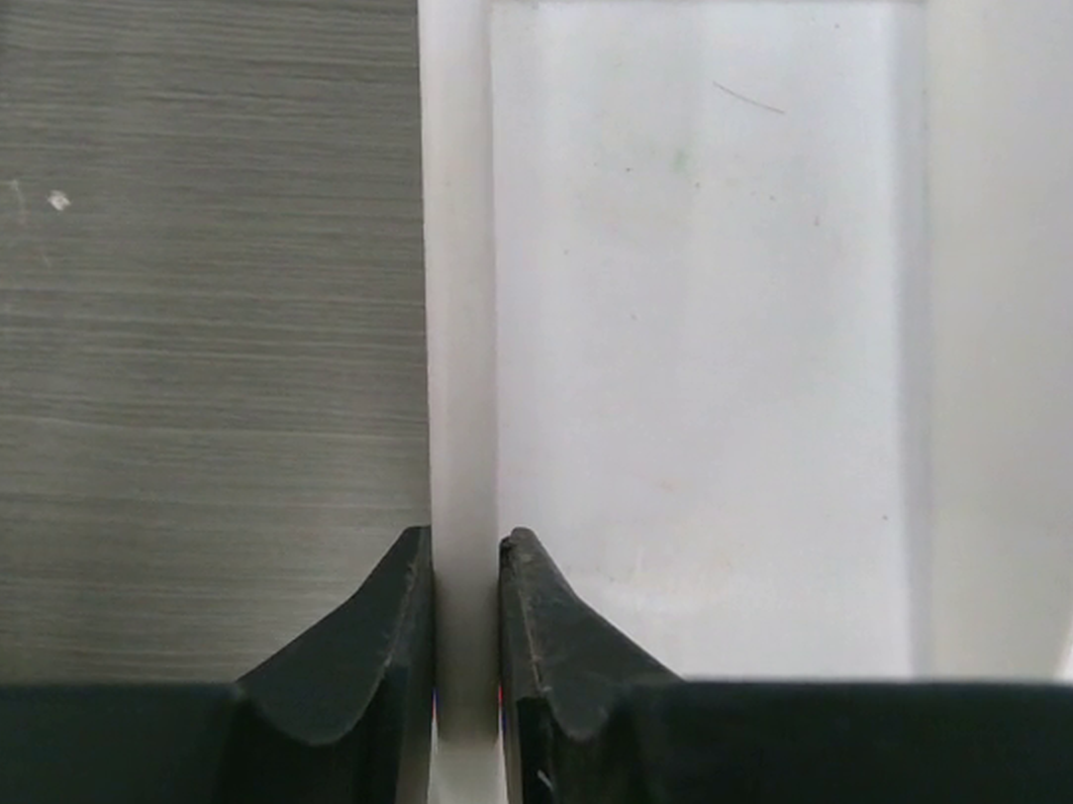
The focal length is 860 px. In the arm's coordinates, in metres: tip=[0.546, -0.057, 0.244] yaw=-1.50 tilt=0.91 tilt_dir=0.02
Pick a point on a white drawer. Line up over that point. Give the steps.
White drawer: pixel (701, 311)
Spot straight below the gripper: (443, 498)
Error right in the picture ≈ 0.065 m
Error up in the picture ≈ 0.054 m
Picture right, in the arm's axes = (cos(yaw), sin(yaw)) = (cos(-1.50), sin(-1.50)) = (0.071, -0.997)
Picture up, in the arm's axes = (-sin(yaw), cos(yaw)) = (0.997, 0.071)
Move = error right × picture right + error up × picture up = 0.065 × (0.071, -0.997) + 0.054 × (0.997, 0.071) = (0.058, -0.061) m
Goal = tip + move = (0.546, -0.057) + (0.058, -0.061) = (0.604, -0.118) m
Distance to move = √(0.058² + (-0.061)²) = 0.084 m
Lined up before moving (within 0.02 m)? 0.084 ≥ 0.02, so no
